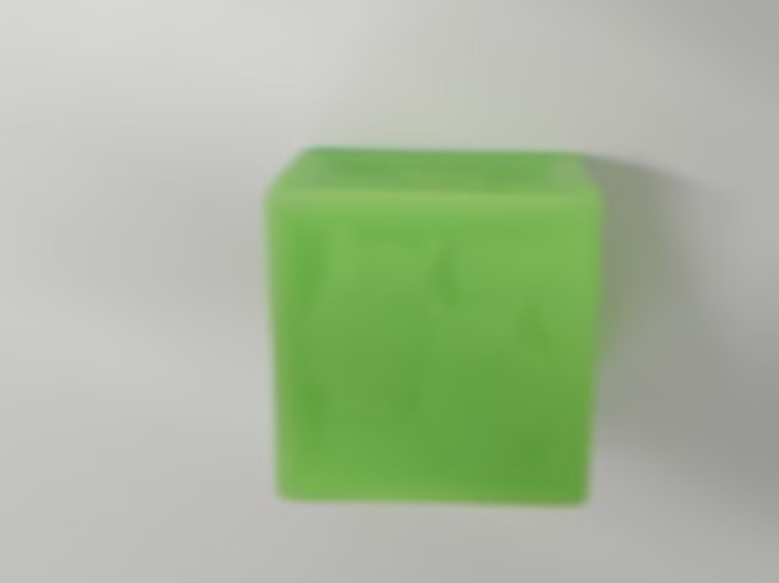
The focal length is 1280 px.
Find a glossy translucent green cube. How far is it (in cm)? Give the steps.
Position in the image: (432, 269)
Edges: (275, 325), (595, 325)
Apparent size = 595 - 275 = 320 px
Physical size: about 5.3 cm
Distance = focal length * physical size / apparent size = 1280 * 5.3 / 320 = 21.2 cm
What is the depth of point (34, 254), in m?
0.264
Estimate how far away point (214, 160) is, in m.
0.259
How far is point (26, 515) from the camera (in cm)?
28.0
